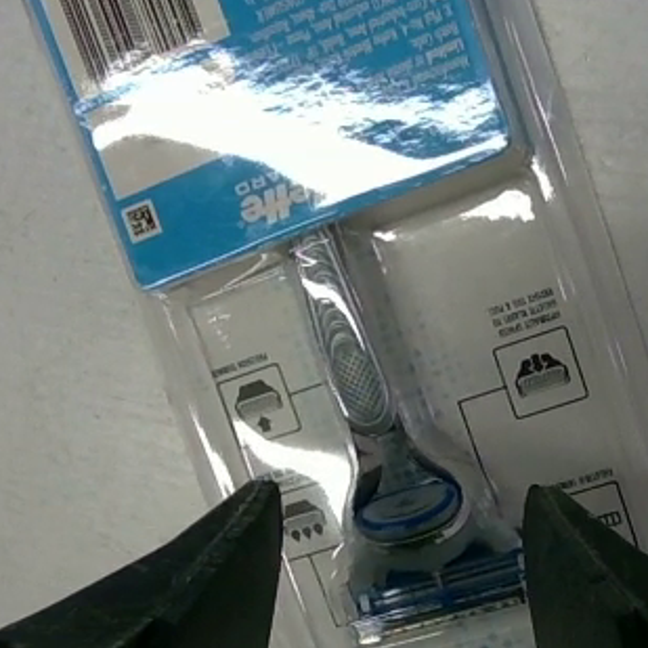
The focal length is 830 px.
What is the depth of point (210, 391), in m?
0.192
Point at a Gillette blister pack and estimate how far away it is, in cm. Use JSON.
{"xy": [311, 89], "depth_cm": 15.7}
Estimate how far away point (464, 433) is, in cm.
18.3
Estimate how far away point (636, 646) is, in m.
0.076
